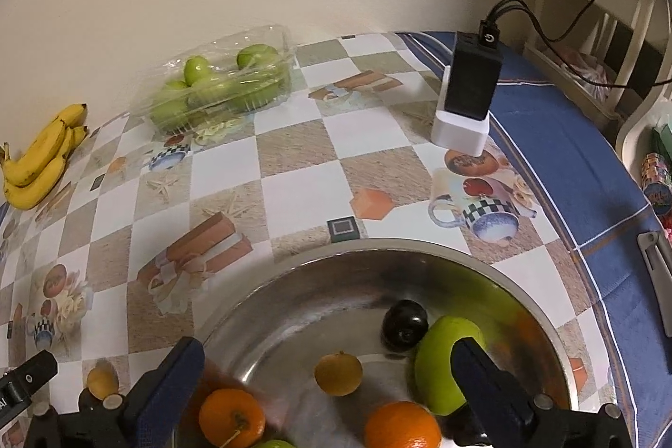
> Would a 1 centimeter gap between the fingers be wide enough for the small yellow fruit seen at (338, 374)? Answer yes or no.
no
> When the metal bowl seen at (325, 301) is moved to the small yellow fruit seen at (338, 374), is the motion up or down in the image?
down
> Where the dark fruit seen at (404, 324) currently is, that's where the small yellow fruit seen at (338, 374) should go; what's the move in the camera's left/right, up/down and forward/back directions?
3.5 centimeters right; 2.3 centimeters up; 1.0 centimeters forward
